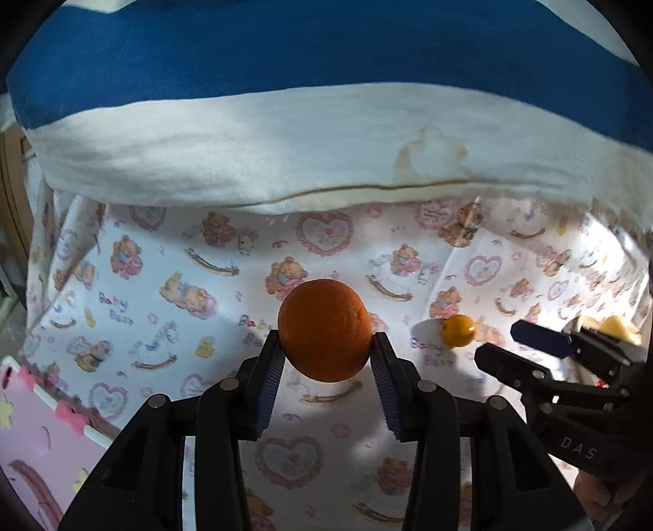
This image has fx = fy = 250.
Q: After the wrist spins the camera half a turn around its viewing axis, where would the large orange seen at <325, 323> be relative to the small yellow fruit seen at <459, 329>: left or right?
A: right
Q: If a scanner read the photo column by column starting from the left, which would it reach first: the small yellow fruit seen at <459, 329> or the large orange seen at <325, 323>?
A: the large orange
Q: If the true camera distance of the large orange seen at <325, 323> were mistakenly recorded as the distance of the small yellow fruit seen at <459, 329>, would the recorded value for the small yellow fruit seen at <459, 329> be too high or too low?
A: too low
